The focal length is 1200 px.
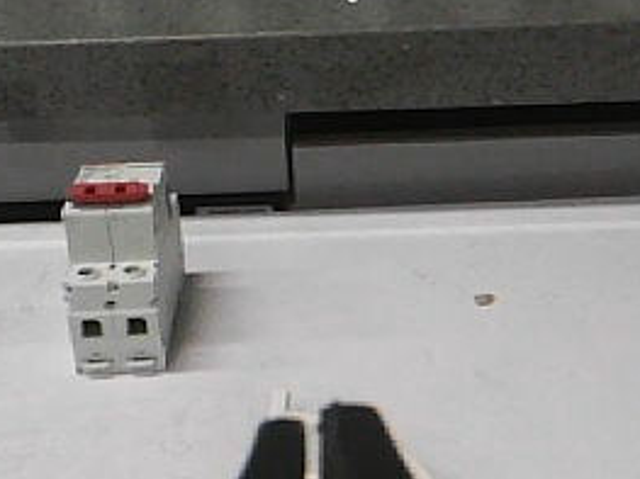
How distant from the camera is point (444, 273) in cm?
53.8

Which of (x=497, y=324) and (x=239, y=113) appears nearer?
(x=497, y=324)

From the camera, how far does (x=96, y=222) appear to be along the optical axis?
46.4cm

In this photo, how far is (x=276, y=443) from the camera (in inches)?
4.22

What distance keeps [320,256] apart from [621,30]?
17.1 centimetres

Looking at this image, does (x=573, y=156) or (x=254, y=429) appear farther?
(x=573, y=156)

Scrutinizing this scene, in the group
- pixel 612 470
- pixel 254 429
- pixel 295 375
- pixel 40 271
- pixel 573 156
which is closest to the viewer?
pixel 612 470

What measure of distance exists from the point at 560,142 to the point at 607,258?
0.072 meters

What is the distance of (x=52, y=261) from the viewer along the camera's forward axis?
0.563m

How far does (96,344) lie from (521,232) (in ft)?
0.698

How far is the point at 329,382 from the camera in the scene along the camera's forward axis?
18.43 inches

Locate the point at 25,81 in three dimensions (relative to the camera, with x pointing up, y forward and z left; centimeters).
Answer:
(7.4, 55.5, 13.7)

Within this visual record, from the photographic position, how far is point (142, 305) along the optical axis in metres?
0.465

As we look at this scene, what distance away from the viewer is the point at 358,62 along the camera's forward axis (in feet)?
1.795

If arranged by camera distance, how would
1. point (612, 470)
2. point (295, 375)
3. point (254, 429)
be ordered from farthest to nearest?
point (295, 375)
point (254, 429)
point (612, 470)

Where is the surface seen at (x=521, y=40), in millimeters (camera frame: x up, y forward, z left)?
(91, 541, -92)

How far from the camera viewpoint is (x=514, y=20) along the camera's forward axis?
0.543 m

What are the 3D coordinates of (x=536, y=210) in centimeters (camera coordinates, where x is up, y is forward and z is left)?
(1.4, 58.9, -10.6)

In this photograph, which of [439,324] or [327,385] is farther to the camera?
[439,324]

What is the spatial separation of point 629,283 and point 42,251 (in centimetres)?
27.1

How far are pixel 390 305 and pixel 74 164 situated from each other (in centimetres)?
17.7

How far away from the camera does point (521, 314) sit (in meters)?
0.505

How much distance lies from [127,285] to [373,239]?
5.87 inches
